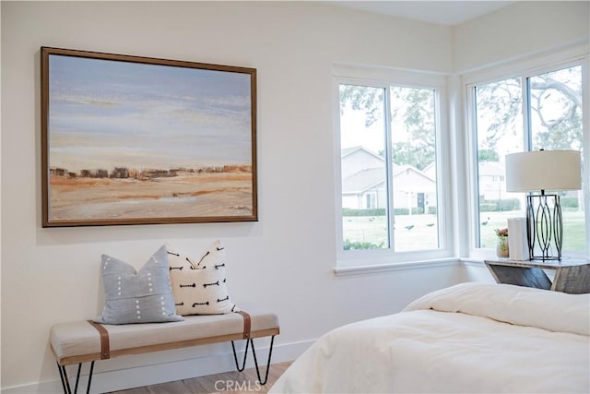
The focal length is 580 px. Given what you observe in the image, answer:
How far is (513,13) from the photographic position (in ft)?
14.2

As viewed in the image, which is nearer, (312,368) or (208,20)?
(312,368)

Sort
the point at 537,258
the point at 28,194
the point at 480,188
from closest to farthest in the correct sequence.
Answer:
the point at 28,194 → the point at 537,258 → the point at 480,188

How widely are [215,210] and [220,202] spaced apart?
7 cm

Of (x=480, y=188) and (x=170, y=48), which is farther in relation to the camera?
(x=480, y=188)

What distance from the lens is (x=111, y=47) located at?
3525 millimetres

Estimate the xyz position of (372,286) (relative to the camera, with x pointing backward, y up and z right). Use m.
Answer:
(-4.45, -0.68, 0.59)

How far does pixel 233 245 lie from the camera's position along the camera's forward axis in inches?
152

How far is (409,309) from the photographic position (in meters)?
2.85

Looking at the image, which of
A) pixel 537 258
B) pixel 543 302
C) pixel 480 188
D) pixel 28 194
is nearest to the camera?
pixel 543 302

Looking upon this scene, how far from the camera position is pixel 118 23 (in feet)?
11.7

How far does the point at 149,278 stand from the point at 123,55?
135cm

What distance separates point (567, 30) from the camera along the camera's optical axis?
156 inches

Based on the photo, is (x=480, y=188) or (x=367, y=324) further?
(x=480, y=188)

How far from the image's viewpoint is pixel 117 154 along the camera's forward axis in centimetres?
350

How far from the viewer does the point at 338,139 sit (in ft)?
14.5

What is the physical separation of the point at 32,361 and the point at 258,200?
5.46 ft

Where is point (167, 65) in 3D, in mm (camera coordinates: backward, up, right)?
(-3658, 820, -799)

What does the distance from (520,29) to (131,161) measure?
2915 mm

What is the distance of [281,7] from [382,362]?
279cm

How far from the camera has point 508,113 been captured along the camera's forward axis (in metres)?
4.48

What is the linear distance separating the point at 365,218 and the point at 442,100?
4.12 ft

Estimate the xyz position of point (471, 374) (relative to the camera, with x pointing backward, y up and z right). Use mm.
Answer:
(-1831, -555, 553)
